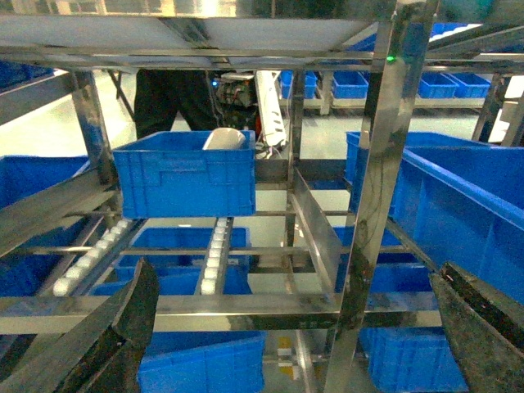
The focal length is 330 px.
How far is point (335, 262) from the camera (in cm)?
53.5
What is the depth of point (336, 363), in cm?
55.1
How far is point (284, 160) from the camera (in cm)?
116.6
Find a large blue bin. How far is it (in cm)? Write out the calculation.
Pixel: (172, 178)
Endpoints: (119, 175), (254, 173)
Apparent size = sqrt((254 - 119)^2 + (175 - 173)^2) = 135 px
Real size: about 30.4 cm
Depth = focal length * real size / apparent size = 330 * 30.4 / 135 = 74.3 cm
